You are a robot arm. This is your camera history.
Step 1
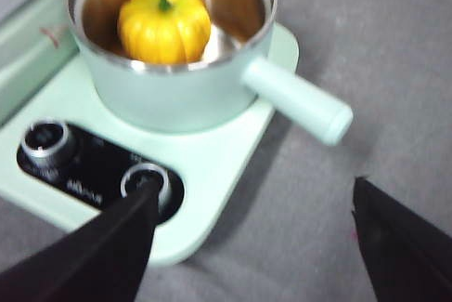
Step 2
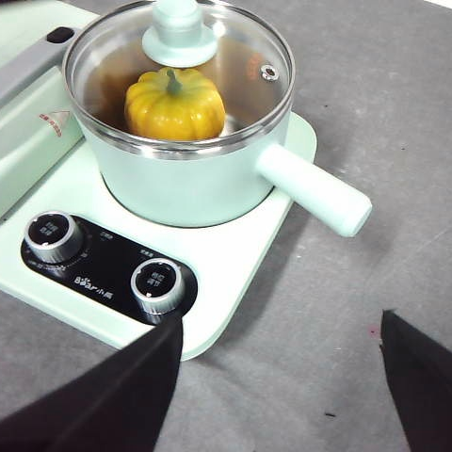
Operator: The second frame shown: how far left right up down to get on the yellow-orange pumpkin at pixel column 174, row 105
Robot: Left: 83 millimetres; up: 39 millimetres
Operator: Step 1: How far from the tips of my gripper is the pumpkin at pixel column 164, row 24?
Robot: 249 millimetres
